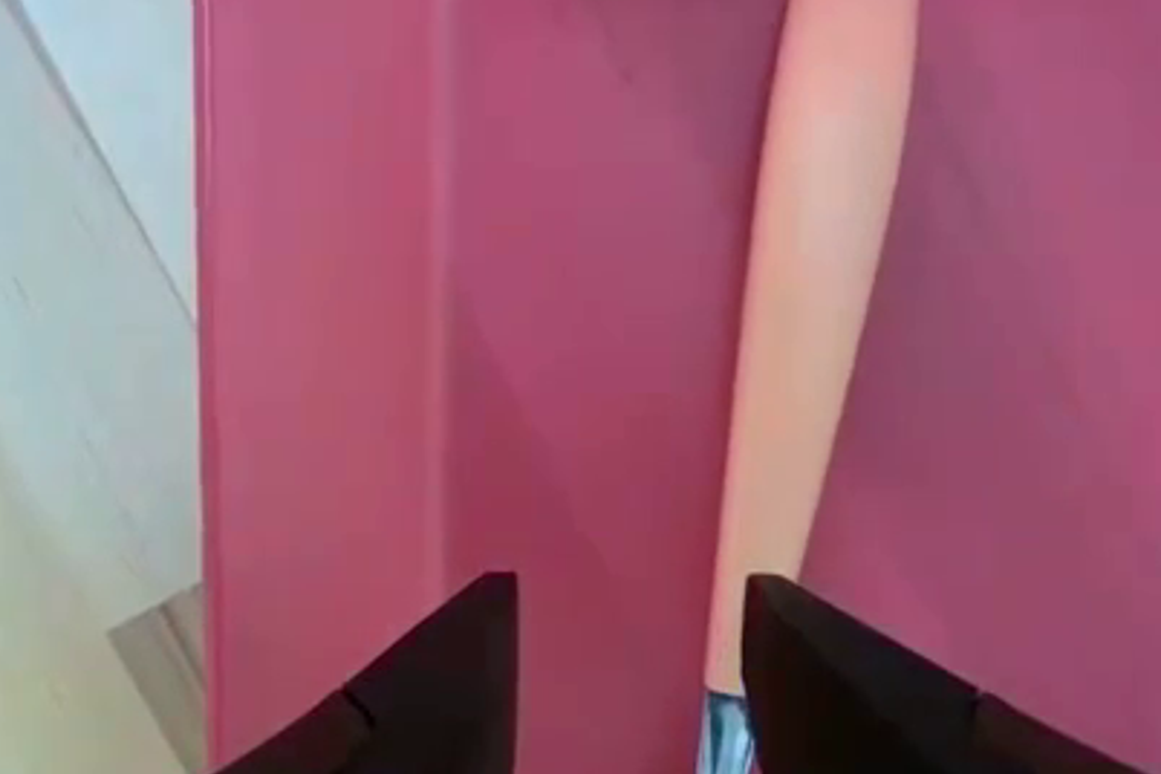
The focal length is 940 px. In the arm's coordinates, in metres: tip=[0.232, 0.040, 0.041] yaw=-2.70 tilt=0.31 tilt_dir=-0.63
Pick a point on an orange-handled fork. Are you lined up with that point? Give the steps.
Orange-handled fork: at (807, 307)
Where the gripper would land: (652, 544)
Error right in the picture: about 0.022 m
Error up in the picture: about 0.037 m
Picture right, in the arm's axes = (cos(yaw), sin(yaw)) = (cos(-2.70), sin(-2.70)) = (-0.904, -0.427)
Picture up, in the arm's axes = (-sin(yaw), cos(yaw)) = (0.427, -0.904)
Move = error right * picture right + error up * picture up = 0.022 * (-0.904, -0.427) + 0.037 * (0.427, -0.904) = (-0.004, -0.043) m
Goal = tip + move = (0.232, 0.040) + (-0.004, -0.043) = (0.228, -0.003) m
Distance to move = sqrt((-0.004)^2 + (-0.043)^2) = 0.043 m
Lined up (within 0.02 m)? 0.043 >= 0.02, so no
